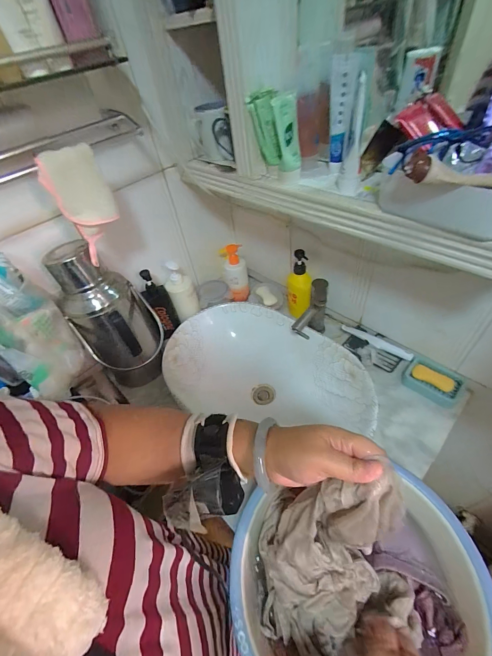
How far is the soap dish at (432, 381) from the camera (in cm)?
71.0
